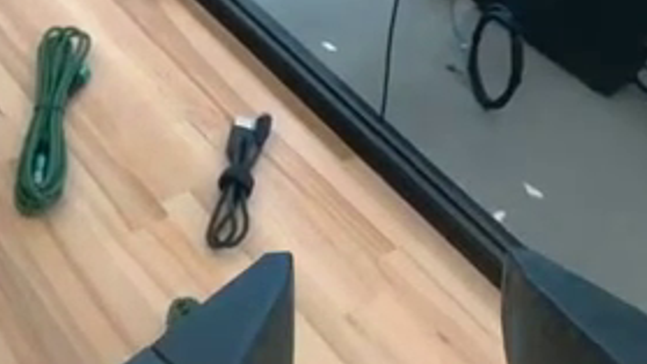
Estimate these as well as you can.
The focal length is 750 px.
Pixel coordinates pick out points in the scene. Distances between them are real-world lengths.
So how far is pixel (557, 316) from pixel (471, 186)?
approx. 191cm
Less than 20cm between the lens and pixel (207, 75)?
no
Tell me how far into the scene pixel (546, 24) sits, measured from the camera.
approx. 251cm
